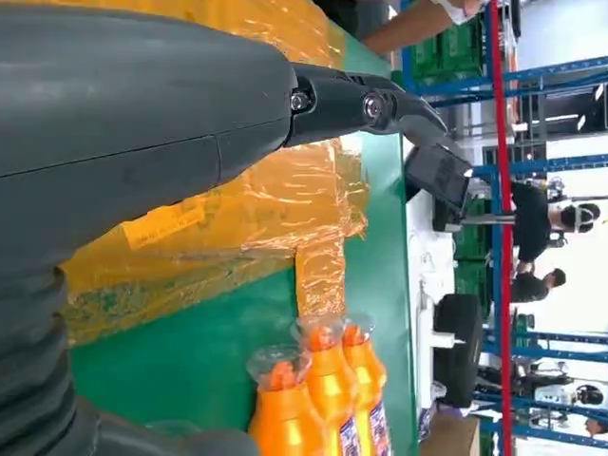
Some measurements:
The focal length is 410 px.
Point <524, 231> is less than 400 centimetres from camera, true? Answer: Yes
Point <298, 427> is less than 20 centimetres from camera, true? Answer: No
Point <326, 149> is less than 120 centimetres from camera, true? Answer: Yes
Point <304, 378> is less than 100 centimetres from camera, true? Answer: Yes
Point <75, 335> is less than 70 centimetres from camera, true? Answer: Yes
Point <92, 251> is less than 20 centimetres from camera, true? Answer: No
